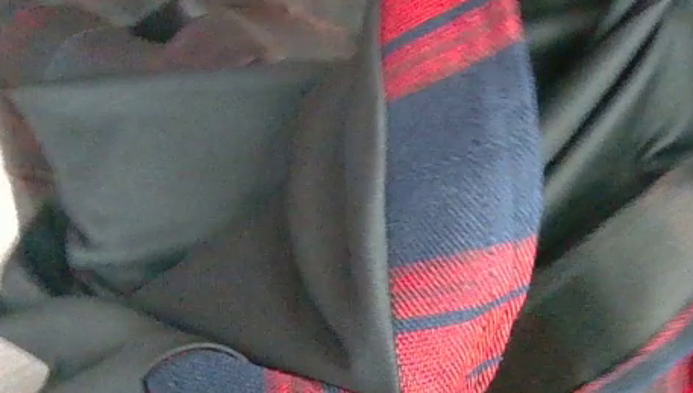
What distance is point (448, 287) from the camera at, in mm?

121

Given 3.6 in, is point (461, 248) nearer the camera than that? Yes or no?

no

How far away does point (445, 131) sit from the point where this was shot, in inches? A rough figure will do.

5

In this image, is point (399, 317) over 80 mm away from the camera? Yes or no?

yes

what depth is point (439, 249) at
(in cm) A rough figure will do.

12

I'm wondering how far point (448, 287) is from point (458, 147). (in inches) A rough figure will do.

1

